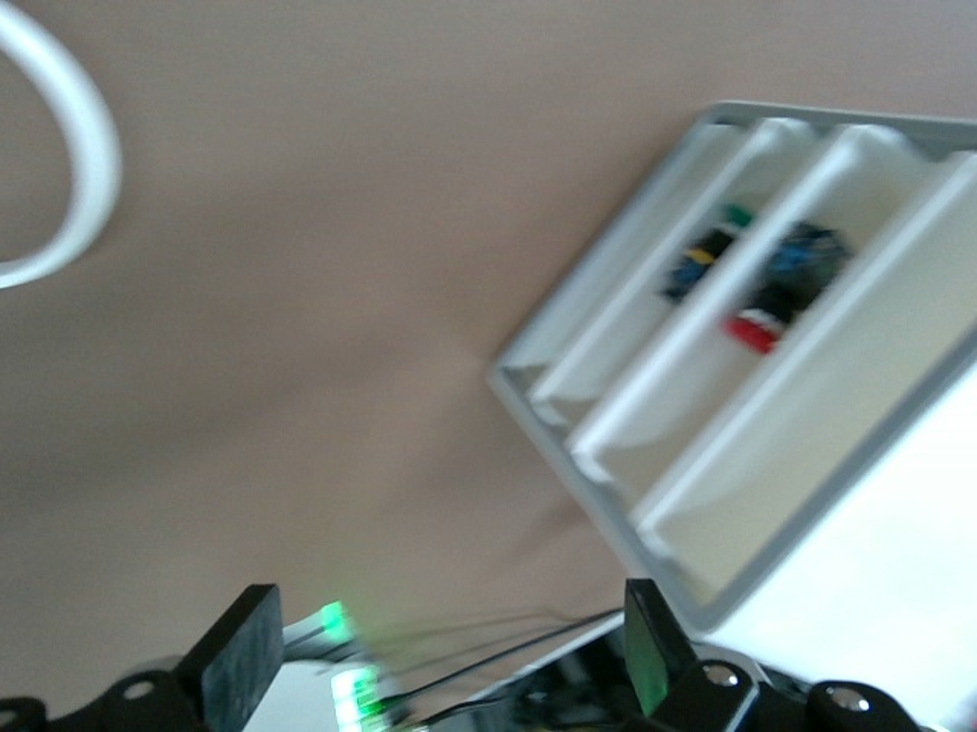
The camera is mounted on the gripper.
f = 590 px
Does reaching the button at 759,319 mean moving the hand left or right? Right.
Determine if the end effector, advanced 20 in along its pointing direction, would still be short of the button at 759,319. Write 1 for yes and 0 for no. 0
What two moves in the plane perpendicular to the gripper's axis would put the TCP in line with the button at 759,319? Right: 6.7 in and up: 3.0 in.
